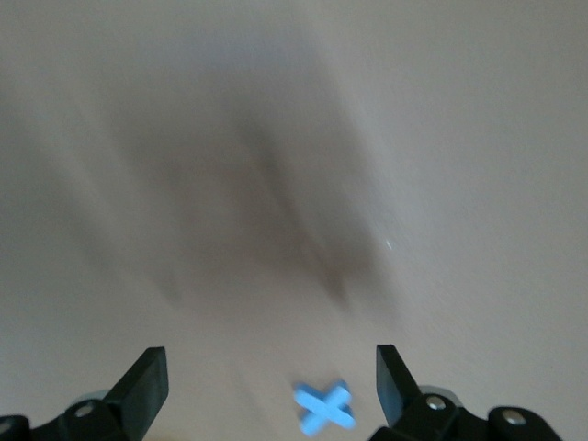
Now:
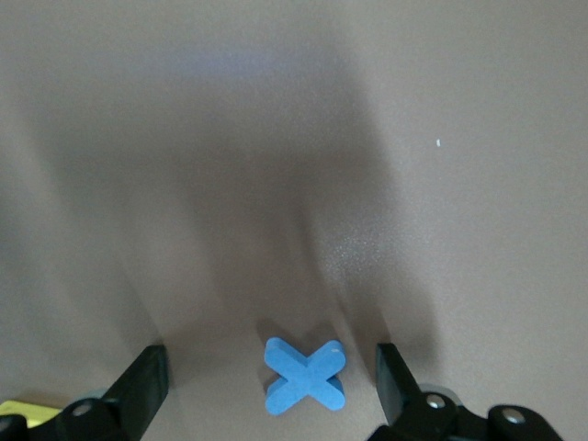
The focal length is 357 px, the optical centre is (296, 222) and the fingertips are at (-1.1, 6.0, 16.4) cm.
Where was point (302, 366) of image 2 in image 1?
[322, 402]
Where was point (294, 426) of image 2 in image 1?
out of view
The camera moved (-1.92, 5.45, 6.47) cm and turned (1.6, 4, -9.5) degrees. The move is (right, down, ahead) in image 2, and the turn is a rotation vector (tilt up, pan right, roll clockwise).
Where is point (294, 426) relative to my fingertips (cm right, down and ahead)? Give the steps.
Same point in image 1: out of view, so can't triangulate
Depth by eye ≈ 14.4 cm
Right of the camera ≈ -0.1 cm
Down from the camera ≈ 8.4 cm
Offset = (right, down, depth) - fingertips = (-0.1, 8.4, 14.4) - (-1.1, 6.0, 16.4) = (1.0, 2.4, -2.0) cm
Between the fingers? no
